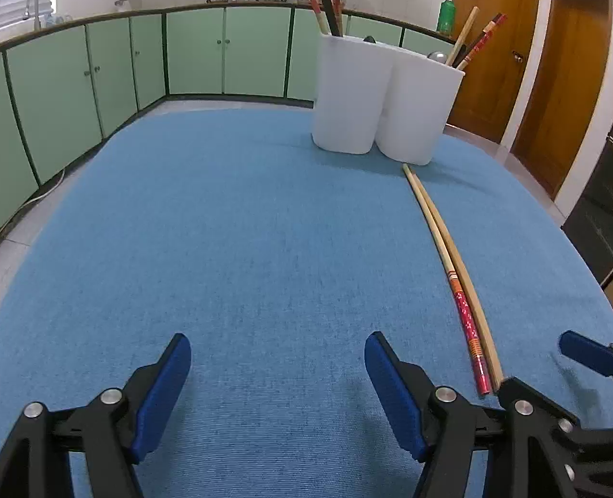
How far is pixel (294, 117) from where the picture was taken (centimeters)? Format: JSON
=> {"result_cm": 36.0}
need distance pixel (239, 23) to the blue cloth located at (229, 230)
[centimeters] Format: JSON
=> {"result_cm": 203.7}
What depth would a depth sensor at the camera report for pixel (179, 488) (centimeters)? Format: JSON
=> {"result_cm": 8.1}
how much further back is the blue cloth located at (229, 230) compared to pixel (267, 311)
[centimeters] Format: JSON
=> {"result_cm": 4.0}
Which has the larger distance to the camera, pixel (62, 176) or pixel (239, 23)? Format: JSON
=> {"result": "pixel (239, 23)"}
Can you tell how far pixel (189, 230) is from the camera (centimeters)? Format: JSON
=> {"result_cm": 18.7}
